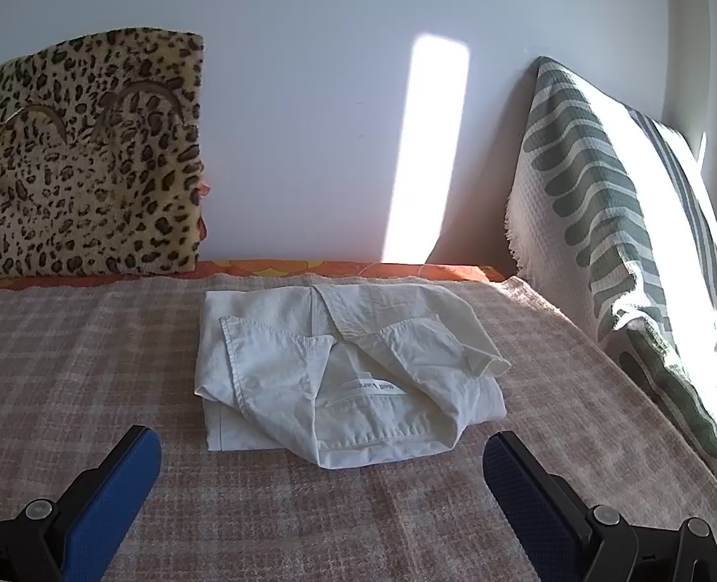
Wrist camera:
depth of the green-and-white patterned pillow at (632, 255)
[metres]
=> 0.470 metres.
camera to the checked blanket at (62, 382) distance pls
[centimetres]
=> 25.7 centimetres.
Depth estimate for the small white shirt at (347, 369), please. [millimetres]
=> 295 millimetres.
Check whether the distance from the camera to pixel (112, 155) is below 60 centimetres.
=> Yes.
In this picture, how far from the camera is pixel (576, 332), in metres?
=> 0.460 metres.
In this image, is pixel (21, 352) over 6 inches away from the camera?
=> Yes.
